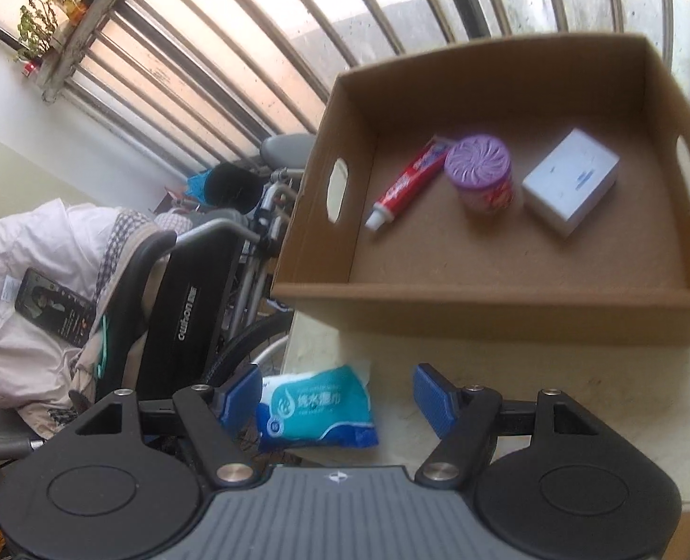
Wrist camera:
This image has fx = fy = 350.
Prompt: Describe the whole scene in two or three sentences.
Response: An open cardboard box holding a few small items sits on a pale table, with a packet of wipes lying in front of it. A person in light clothing sits in a wheelchair at the left, with a phone on them. Metal railings run along the back, and the gripper's two blue-tipped fingers reach in from the bottom.

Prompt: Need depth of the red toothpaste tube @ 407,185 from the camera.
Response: 381 mm

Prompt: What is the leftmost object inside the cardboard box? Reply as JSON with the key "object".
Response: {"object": "red tube with a white cap"}

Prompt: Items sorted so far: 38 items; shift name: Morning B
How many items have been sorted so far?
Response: 38 items

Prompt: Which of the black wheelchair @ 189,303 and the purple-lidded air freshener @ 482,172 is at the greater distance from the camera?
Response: the black wheelchair

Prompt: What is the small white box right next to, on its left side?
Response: It is next to a round container with a purple lid.

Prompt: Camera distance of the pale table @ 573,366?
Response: 244 mm

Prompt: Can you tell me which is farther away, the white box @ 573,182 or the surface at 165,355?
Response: the surface at 165,355

